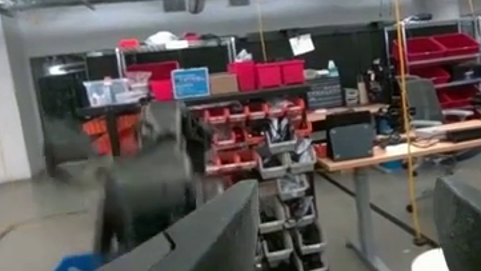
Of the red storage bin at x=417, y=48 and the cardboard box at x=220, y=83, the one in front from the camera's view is the cardboard box.
